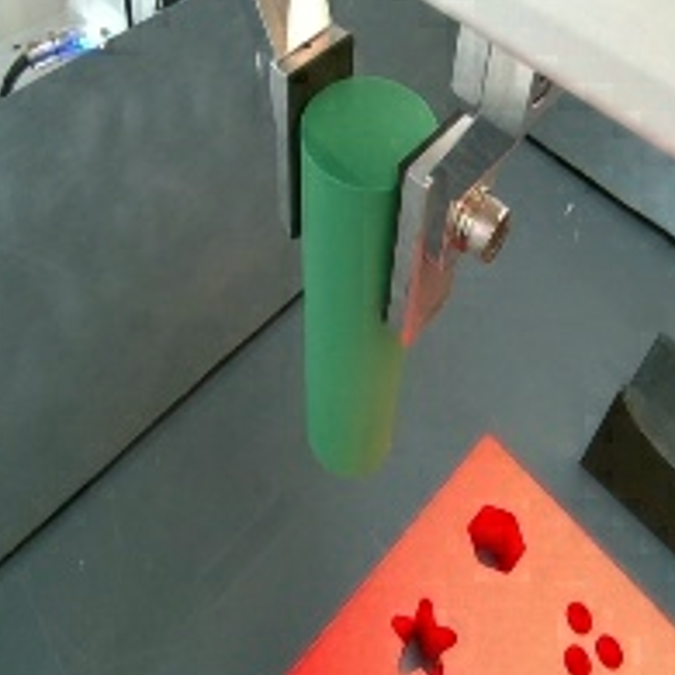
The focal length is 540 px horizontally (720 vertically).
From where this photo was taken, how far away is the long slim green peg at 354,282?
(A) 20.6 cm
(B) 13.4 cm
B
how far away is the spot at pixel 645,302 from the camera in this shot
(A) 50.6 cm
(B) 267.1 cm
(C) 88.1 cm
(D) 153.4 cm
A
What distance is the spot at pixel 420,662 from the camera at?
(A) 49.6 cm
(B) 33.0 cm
B
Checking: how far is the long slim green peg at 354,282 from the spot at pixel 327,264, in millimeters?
8 mm
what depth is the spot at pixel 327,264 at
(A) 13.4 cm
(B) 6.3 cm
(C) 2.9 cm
A
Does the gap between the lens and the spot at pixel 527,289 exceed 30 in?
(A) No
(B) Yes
A
